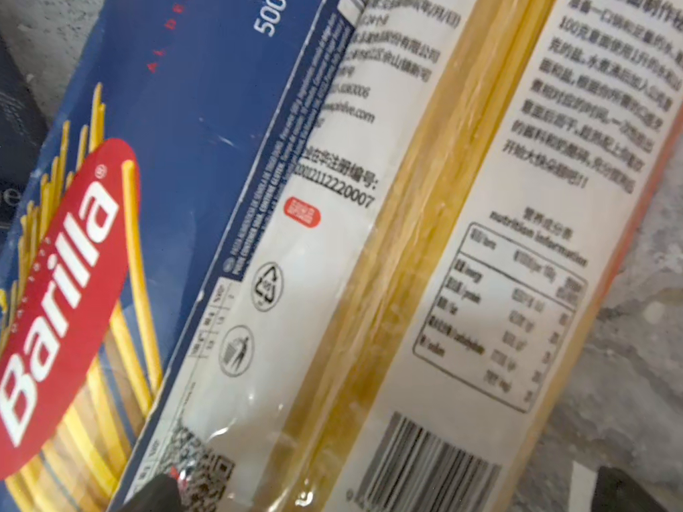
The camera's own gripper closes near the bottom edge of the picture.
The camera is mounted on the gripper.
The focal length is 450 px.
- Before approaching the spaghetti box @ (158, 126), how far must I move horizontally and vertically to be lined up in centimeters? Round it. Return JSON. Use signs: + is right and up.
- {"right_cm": -5, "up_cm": 6}
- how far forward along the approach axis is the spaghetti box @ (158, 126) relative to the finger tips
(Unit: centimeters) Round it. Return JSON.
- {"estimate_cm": 5}
